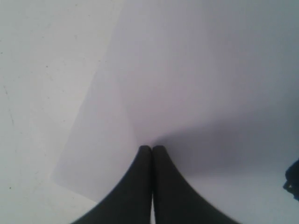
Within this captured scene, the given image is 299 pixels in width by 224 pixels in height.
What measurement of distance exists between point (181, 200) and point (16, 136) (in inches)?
3.81

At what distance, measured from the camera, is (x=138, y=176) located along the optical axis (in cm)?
8.5

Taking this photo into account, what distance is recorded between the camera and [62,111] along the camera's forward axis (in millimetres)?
120

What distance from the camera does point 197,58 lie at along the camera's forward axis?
0.115 metres

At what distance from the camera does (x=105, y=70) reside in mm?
117

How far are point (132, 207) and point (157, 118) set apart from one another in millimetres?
58

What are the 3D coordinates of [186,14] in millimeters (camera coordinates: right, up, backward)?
(19, 42, -113)

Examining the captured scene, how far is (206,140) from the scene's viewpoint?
0.390 feet

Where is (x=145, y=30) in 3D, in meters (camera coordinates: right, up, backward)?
(-0.002, 0.035, -0.114)

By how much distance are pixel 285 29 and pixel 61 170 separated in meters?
0.134

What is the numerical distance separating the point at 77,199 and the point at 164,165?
0.201 feet

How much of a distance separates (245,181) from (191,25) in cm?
8.4

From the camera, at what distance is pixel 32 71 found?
0.119m

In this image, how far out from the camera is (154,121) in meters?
0.119

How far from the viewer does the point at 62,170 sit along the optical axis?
4.88 inches

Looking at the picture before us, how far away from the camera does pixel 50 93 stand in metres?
0.120

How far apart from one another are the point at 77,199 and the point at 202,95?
0.285 ft

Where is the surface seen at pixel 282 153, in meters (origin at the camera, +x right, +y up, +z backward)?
(0.068, -0.026, -0.118)
